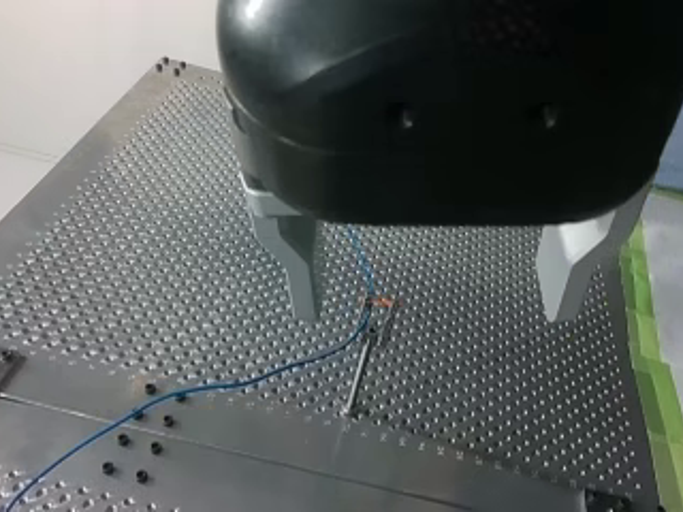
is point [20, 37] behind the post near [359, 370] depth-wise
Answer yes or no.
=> Yes
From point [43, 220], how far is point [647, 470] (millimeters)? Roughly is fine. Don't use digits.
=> Seven hundred fifty millimetres
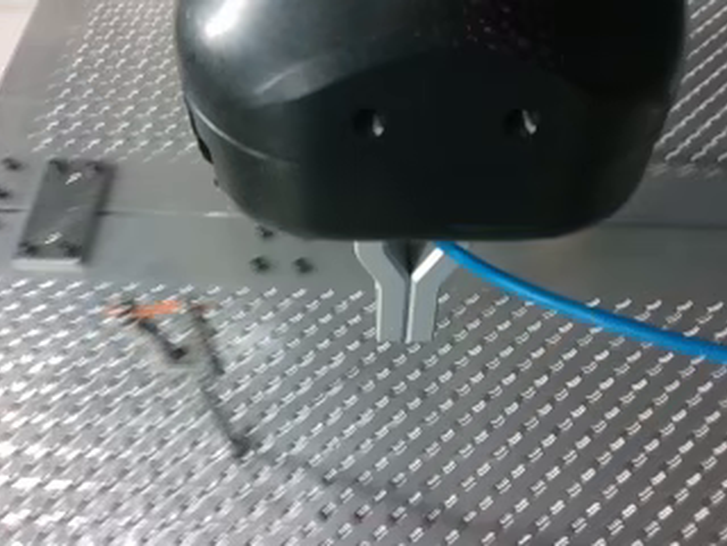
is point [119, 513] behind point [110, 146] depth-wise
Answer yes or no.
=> No
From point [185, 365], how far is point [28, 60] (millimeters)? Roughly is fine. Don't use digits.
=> Four hundred forty-seven millimetres
